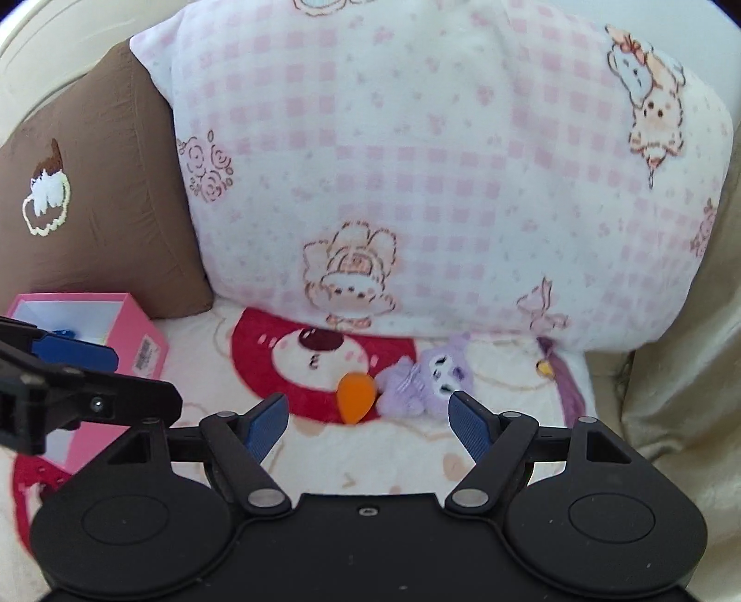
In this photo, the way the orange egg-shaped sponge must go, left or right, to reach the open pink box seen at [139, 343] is left.
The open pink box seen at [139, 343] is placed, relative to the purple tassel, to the left in this shot.
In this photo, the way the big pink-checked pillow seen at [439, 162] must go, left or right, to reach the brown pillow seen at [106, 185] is left.
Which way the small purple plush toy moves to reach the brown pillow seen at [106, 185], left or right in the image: left.
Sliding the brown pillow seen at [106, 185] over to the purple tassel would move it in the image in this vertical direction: down.
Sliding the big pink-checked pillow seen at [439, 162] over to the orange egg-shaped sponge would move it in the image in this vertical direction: down.
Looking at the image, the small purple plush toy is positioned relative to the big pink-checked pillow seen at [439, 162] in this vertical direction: down.
